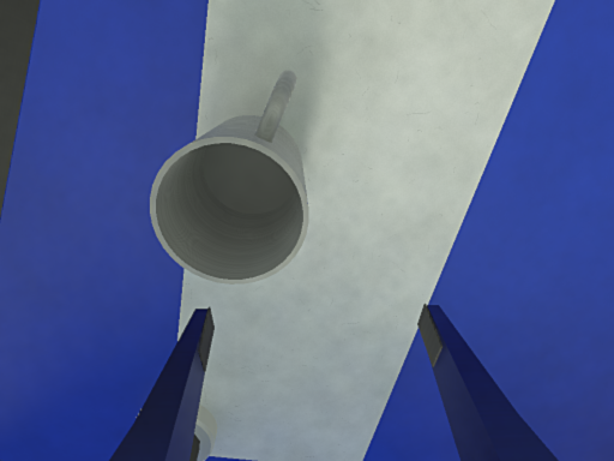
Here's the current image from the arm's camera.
### Looking at this photo, what's the depth of the surface at (154, 123)?
0.267 metres.

### what depth is the surface at (437, 394) at
0.395 metres.

### Please report the distance between the lens and the mug @ (235, 197).
0.286 metres.

### So is the surface at (482, 178) further from the camera than 0.2 metres, would you say?
Yes.

### Judging by depth only, is the surface at (142, 371) nearer to the viewer than the surface at (530, 163)?
No.

### What's the distance between the surface at (154, 123) and the mug @ (235, 197)?
0.082 metres.

